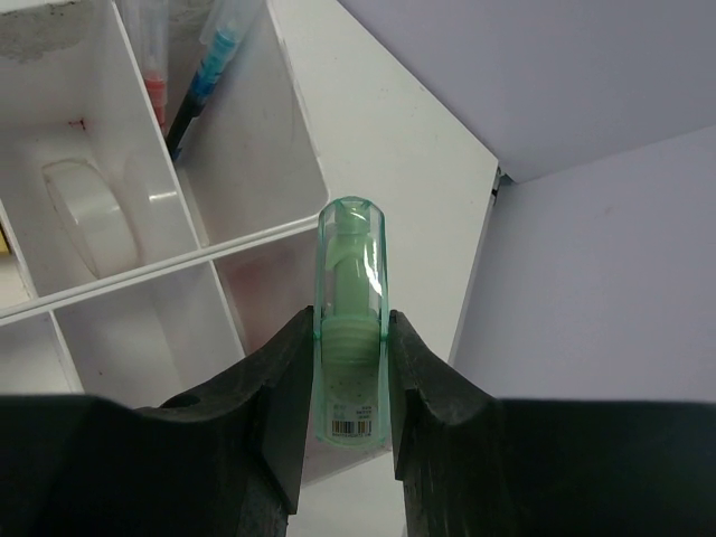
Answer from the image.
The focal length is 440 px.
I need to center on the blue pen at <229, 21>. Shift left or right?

Left.

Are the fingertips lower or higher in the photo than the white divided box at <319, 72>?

Lower.

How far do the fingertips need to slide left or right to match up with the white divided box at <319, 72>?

3.4 centimetres left.

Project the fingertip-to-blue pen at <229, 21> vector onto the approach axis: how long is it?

10.1 centimetres.

